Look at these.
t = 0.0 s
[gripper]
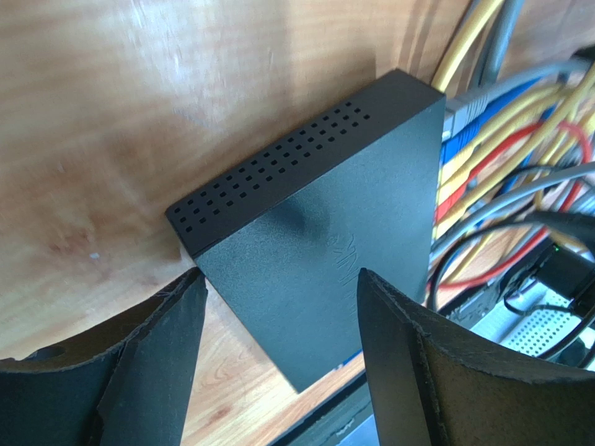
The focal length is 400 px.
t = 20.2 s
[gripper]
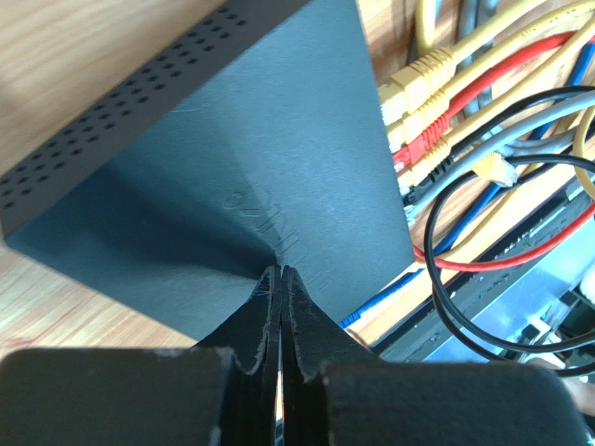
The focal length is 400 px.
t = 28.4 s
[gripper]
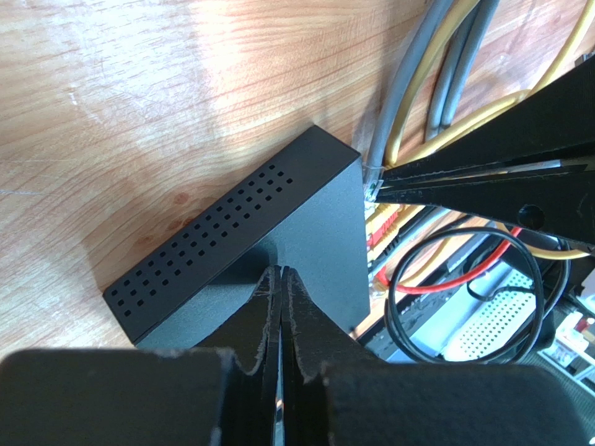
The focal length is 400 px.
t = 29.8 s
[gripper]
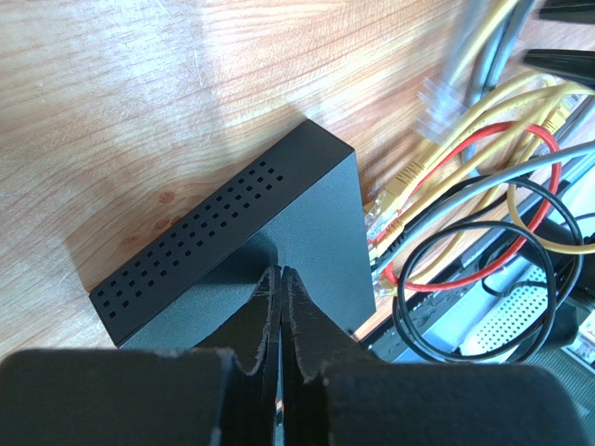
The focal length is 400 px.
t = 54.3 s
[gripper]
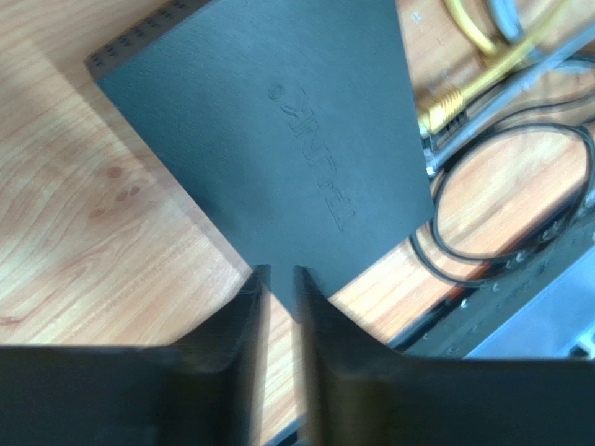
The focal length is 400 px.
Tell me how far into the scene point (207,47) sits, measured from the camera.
0.119 m

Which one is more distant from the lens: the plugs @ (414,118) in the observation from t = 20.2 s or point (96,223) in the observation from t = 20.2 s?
the plugs @ (414,118) in the observation from t = 20.2 s

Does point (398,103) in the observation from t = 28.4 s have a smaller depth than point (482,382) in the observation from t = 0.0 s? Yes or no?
no

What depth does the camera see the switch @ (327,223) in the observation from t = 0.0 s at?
0.149 m

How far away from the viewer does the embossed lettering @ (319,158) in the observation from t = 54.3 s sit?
0.164 m

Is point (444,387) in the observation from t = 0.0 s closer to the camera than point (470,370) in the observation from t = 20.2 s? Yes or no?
no

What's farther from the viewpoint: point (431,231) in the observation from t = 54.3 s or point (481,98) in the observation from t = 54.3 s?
point (431,231) in the observation from t = 54.3 s

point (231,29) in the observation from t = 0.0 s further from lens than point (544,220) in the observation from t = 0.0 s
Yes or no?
no

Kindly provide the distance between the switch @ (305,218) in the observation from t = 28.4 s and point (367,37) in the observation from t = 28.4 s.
0.072 m

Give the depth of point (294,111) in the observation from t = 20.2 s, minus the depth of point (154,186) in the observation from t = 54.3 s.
-0.055 m

